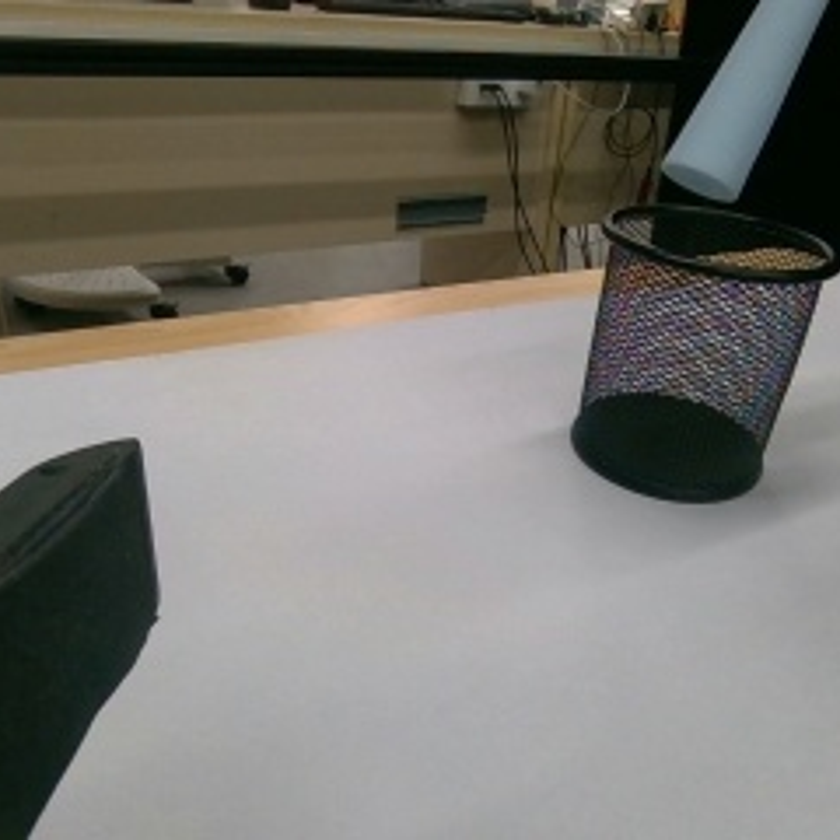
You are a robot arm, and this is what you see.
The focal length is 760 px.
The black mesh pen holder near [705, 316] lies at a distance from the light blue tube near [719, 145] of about 2.5 inches.
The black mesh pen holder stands 3.8 inches high.
